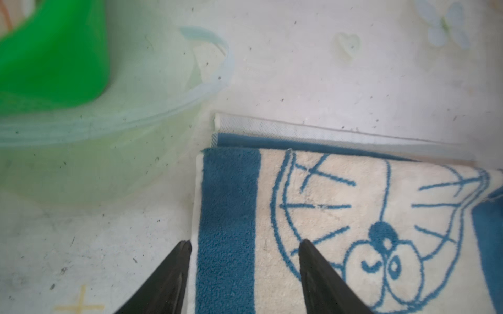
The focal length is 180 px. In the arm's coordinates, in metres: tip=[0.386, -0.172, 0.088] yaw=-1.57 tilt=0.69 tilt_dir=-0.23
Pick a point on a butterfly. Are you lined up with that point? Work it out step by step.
Butterfly: pixel (448, 25)
Where the gripper would land if it went straight down: (231, 230)
Gap right in the picture: about 0.339 m
Gap up in the picture: about 0.264 m
Picture right, in the arm's axes = (cos(yaw), sin(yaw)) = (cos(-1.57), sin(-1.57)) = (0.001, -1.000)
Picture up, in the arm's axes = (-sin(yaw), cos(yaw)) = (1.000, 0.001)
Move = gap right * picture right + gap up * picture up = 0.339 * (0.001, -1.000) + 0.264 * (1.000, 0.001) = (0.264, -0.339) m
Target = tip + move = (0.386, -0.172) + (0.264, -0.339) = (0.650, -0.511) m
Distance to move = sqrt(0.264^2 + (-0.339)^2) = 0.430 m
Lined up (within 0.02 m)? 0.430 >= 0.02, so no
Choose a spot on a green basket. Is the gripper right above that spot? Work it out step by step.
Green basket: pixel (67, 66)
Where the gripper would land if it went straight down: (231, 230)
Gap right in the picture: about -0.106 m
Gap up in the picture: about 0.101 m
Picture right, in the arm's axes = (cos(yaw), sin(yaw)) = (cos(-1.57), sin(-1.57)) = (0.001, -1.000)
Picture up, in the arm's axes = (-sin(yaw), cos(yaw)) = (1.000, 0.001)
Move = gap right * picture right + gap up * picture up = -0.106 * (0.001, -1.000) + 0.101 * (1.000, 0.001) = (0.101, 0.106) m
Target = tip + move = (0.386, -0.172) + (0.101, 0.106) = (0.487, -0.066) m
Distance to move = sqrt(0.101^2 + 0.106^2) = 0.146 m
Lined up (within 0.02 m)? 0.146 >= 0.02, so no
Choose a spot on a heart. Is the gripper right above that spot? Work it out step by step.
Heart: pixel (350, 41)
Where the gripper would land if it went straight down: (231, 230)
Gap right in the picture: about 0.156 m
Gap up in the picture: about 0.209 m
Picture right, in the arm's axes = (cos(yaw), sin(yaw)) = (cos(-1.57), sin(-1.57)) = (0.001, -1.000)
Picture up, in the arm's axes = (-sin(yaw), cos(yaw)) = (1.000, 0.001)
Move = gap right * picture right + gap up * picture up = 0.156 * (0.001, -1.000) + 0.209 * (1.000, 0.001) = (0.209, -0.156) m
Target = tip + move = (0.386, -0.172) + (0.209, -0.156) = (0.595, -0.328) m
Distance to move = sqrt(0.209^2 + (-0.156)^2) = 0.261 m
Lined up (within 0.02 m)? 0.261 >= 0.02, so no
